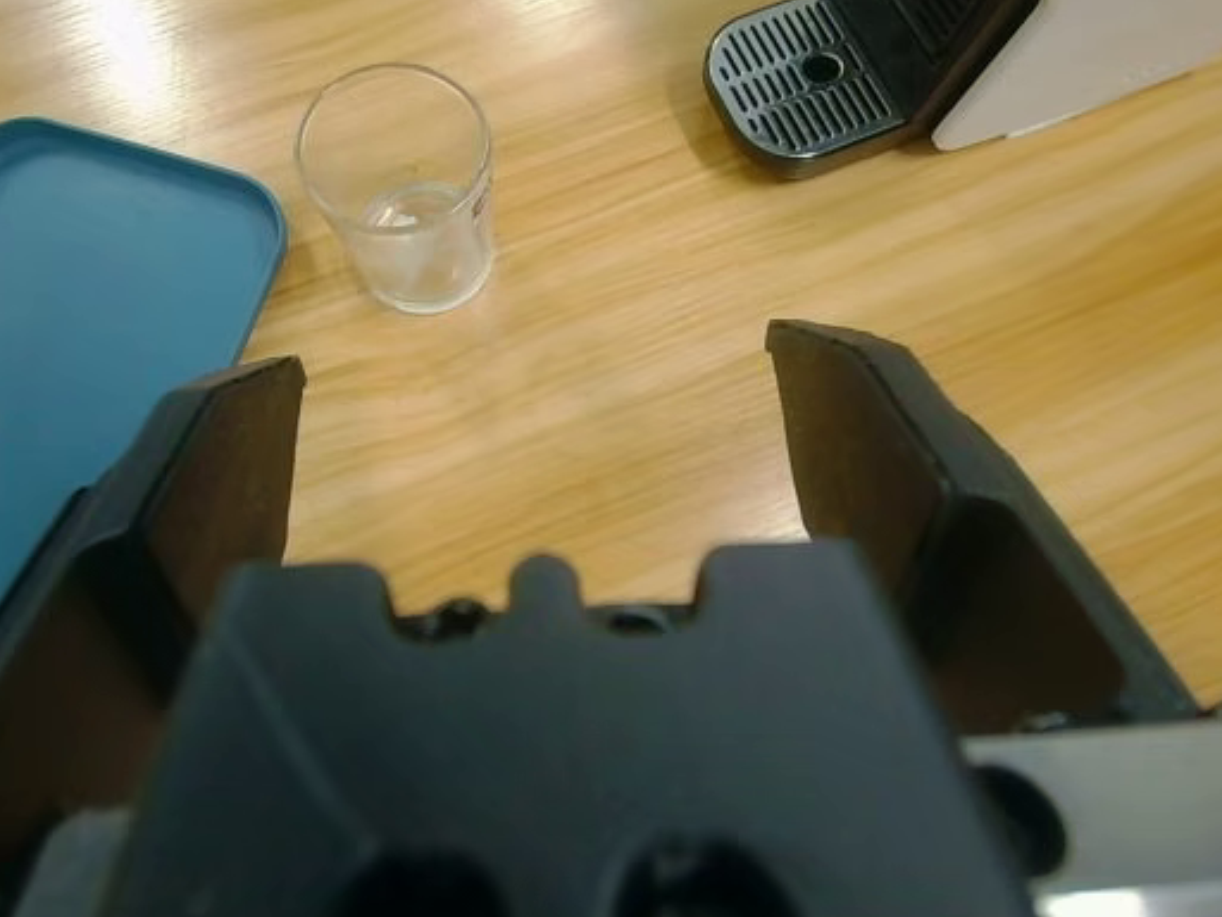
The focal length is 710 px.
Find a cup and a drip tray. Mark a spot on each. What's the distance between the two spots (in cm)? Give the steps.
Cup: pixel (391, 151), depth ~ 33.0 cm
Drip tray: pixel (792, 82), depth ~ 33.5 cm
Offset across the image ~ 19.2 cm
Depth offset = 33.5 - 33.0 = 0.5 cm
Straight-line distance = sqrt(offset across the image**2 + depth offset**2) = sqrt(19.2**2 + 0.5**2) = 19.2 cm
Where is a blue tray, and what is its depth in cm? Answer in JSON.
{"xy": [77, 272], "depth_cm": 33.7}
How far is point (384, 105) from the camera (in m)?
0.29
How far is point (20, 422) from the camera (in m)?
0.32
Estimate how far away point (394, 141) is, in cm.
32.0
